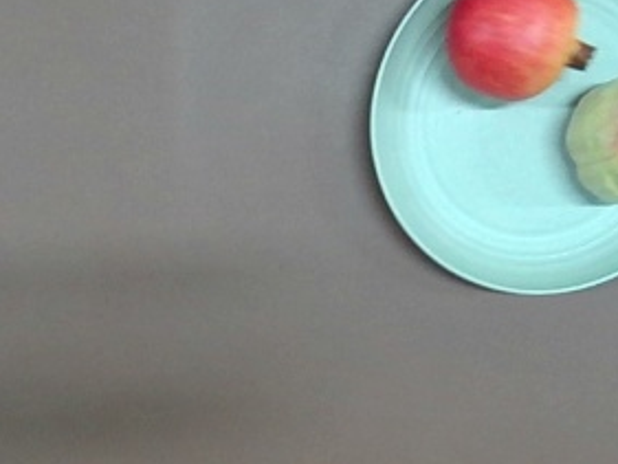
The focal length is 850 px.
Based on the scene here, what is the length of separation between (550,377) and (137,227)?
1.014 ft

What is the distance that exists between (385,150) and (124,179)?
179 mm

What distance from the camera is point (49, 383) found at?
1.978 feet

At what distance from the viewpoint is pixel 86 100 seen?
58.3 centimetres

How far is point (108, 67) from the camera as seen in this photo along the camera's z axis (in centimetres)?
58.1

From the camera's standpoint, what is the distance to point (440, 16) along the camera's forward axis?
1.871 ft

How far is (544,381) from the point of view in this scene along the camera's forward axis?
1.989 feet

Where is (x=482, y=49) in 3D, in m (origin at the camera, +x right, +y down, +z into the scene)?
(0.100, -0.105, 0.517)

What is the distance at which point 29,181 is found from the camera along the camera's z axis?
588 millimetres

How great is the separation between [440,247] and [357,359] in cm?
9.8

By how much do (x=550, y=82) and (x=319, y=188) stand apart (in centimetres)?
16.0

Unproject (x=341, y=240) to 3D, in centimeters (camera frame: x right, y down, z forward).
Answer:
(2.2, 0.7, 59.4)

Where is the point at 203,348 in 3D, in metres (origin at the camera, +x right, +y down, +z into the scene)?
(-0.076, 0.083, 0.601)

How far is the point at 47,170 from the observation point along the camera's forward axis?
0.59m

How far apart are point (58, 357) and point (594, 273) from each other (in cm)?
37.8

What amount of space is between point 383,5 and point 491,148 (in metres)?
0.12

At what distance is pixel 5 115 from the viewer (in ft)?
1.91

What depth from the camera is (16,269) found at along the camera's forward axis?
594mm
